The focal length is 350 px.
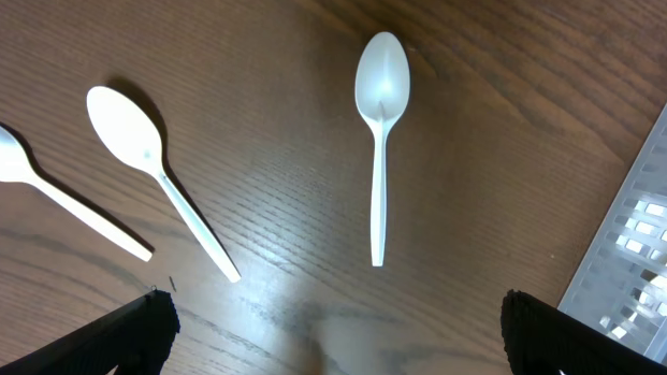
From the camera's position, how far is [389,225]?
0.881 ft

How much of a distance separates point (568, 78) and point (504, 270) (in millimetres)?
151

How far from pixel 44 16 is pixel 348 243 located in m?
0.268

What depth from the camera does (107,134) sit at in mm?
244

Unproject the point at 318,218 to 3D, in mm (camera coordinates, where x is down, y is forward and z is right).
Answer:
(24, 267, -11)

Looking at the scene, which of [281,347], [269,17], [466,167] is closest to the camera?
[269,17]

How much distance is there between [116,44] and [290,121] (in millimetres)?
133

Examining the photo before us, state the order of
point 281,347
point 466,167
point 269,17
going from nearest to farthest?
point 269,17 → point 466,167 → point 281,347

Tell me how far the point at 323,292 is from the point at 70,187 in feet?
0.687

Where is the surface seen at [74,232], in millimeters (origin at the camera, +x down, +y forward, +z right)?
(35, 268, -200)

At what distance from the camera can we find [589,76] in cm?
24.9

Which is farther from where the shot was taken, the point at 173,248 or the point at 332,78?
the point at 173,248

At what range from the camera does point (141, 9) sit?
0.783 ft

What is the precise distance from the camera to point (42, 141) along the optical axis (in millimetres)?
255

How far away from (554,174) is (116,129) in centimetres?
32.2

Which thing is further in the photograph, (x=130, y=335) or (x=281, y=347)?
(x=281, y=347)

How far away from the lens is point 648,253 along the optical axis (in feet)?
0.767

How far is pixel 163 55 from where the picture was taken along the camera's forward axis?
24.4 cm

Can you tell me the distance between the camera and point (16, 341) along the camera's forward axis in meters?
0.285

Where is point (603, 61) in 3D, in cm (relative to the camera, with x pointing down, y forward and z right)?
(-9.0, 24.7, 19.3)

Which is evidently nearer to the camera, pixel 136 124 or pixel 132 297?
pixel 136 124

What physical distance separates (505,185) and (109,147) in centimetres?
29.2

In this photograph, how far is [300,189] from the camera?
0.263 meters
